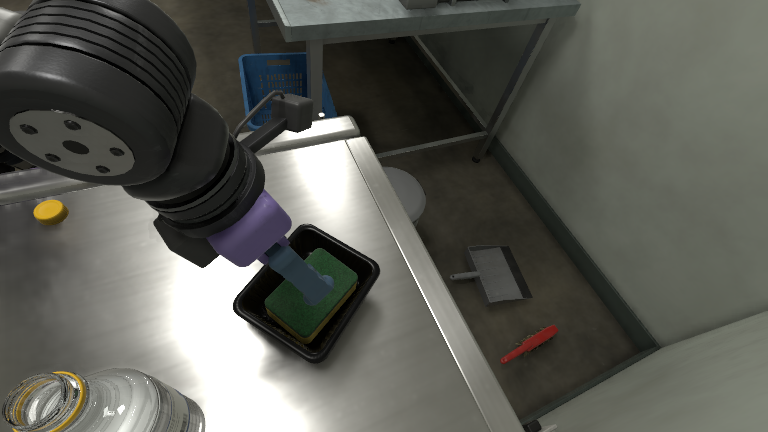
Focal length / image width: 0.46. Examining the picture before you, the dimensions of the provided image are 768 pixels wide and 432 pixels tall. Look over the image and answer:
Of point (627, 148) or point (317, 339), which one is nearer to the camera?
point (317, 339)

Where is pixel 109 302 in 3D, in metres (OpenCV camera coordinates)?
(-0.310, 0.098, 0.415)

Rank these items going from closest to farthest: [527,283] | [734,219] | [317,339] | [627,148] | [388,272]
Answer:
[317,339] → [388,272] → [734,219] → [627,148] → [527,283]

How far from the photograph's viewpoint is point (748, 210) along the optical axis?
1016 millimetres

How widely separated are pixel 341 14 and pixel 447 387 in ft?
3.054

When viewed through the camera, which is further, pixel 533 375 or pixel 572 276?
pixel 572 276

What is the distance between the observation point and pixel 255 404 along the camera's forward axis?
38.0cm

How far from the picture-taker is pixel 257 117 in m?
1.824

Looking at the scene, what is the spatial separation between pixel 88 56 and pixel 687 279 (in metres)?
1.563

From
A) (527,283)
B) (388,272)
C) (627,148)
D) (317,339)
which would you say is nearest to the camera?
(317,339)

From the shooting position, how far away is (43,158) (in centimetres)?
15.8

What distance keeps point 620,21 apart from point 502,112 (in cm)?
51.8

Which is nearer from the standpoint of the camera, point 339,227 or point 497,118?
point 339,227

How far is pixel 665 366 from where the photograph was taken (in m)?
0.964

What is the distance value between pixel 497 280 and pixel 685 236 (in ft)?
2.068

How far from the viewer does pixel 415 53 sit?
7.757 feet

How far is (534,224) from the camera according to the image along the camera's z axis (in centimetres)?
170.8

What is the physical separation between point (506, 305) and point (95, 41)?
149.9cm

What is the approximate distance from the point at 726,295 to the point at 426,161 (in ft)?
3.965

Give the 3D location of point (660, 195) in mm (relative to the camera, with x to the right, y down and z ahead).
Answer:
(916, -68, 1219)

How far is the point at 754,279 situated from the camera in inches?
41.08

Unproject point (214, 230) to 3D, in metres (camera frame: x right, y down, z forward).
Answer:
(-0.103, 0.009, 0.224)

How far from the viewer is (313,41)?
0.993m
